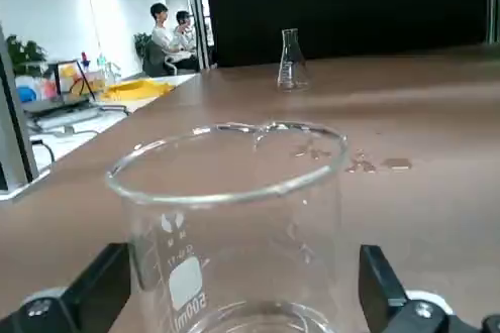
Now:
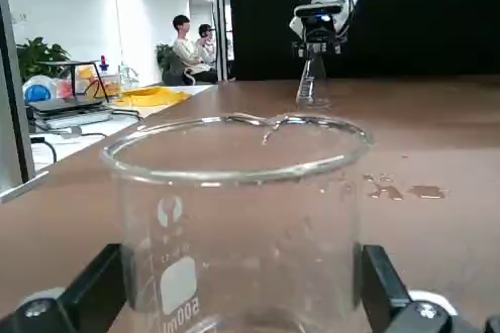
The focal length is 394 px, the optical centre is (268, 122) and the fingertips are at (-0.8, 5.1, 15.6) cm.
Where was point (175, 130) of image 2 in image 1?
[167, 144]
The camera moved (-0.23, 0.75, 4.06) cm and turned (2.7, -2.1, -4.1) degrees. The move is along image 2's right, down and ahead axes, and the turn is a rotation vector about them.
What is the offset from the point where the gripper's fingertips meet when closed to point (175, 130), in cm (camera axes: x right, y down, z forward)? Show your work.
In image 1: (167, 144)
Lens distortion: too large to triangulate
Depth by eye ≈ 20.0 cm
Right of the camera = (x − centre x) × depth / focal length = (175 − 268) × 20.0 / 394 = -4.7 cm
Down from the camera = (y − centre y) × depth / focal length = (130 − 122) × 20.0 / 394 = 0.4 cm
From the fingertips = (right, down, depth) − fingertips = (-4.7, 0.4, 20.0) − (-0.8, 5.1, 15.6) = (-3.9, -4.7, 4.4) cm
Is that point where the fingertips would close? no
